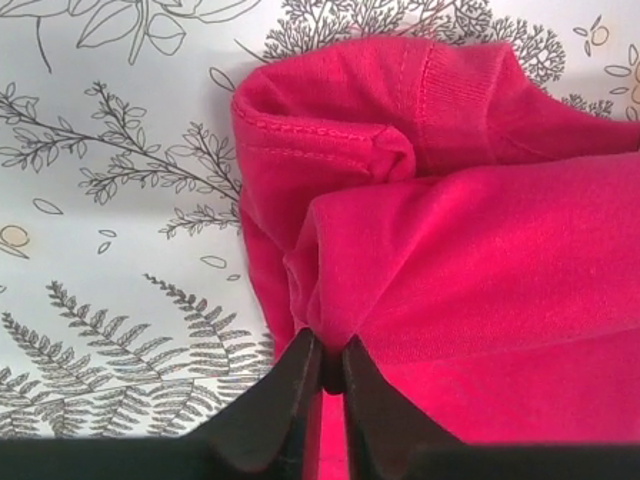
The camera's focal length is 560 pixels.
If this photo were placed immediately to the left of another photo, would the red cloth seen at (552, 282) be closer to the join than to this photo's outer edge?
=> yes
Rotate the picture 90 degrees anticlockwise: which edge, bottom or top, is the red cloth seen at (552, 282) now closer to?
=> top
